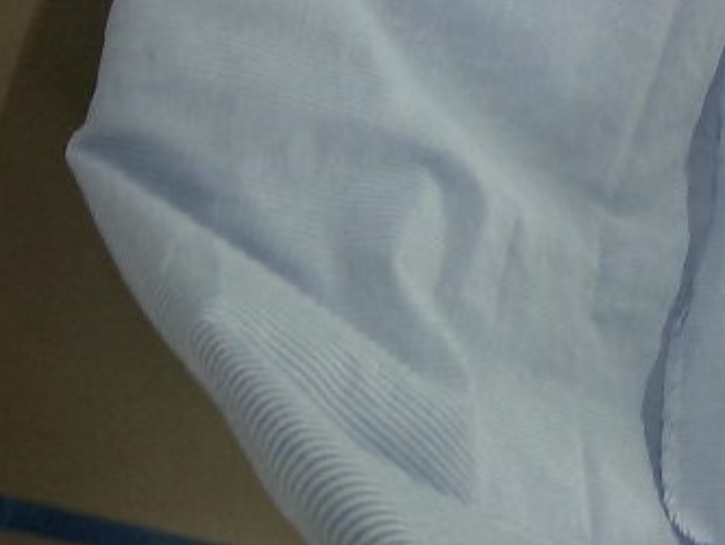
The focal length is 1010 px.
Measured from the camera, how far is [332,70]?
0.326 metres

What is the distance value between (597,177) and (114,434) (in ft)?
0.654

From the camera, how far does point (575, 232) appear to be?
1.273 ft

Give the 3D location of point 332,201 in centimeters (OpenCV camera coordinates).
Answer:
(-1.0, -2.3, 33.2)

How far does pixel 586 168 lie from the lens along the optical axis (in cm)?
38.6

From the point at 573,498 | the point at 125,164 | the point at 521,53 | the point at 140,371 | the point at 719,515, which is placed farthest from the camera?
the point at 719,515

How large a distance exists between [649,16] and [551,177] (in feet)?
0.255

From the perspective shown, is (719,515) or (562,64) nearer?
(562,64)

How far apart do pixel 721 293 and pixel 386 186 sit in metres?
0.166

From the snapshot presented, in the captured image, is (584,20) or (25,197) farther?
(584,20)

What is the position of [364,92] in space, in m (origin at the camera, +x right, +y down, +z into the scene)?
(0.001, -0.059, 0.332)

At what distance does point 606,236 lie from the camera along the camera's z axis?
0.396 m

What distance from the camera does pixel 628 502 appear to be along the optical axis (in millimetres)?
401

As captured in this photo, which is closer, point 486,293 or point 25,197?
point 25,197

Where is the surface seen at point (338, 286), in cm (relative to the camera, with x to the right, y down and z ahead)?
(-0.8, 0.5, 33.5)

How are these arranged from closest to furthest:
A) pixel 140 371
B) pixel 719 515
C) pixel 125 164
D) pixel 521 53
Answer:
pixel 125 164 → pixel 140 371 → pixel 521 53 → pixel 719 515

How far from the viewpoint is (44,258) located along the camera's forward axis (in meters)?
0.321

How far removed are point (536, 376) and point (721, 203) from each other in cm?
11.2

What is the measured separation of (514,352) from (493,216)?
5.3 centimetres

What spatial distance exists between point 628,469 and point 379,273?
14.5 centimetres

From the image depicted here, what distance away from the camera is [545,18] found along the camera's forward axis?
0.365 meters

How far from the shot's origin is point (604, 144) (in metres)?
0.387

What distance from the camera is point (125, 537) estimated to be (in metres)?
0.349
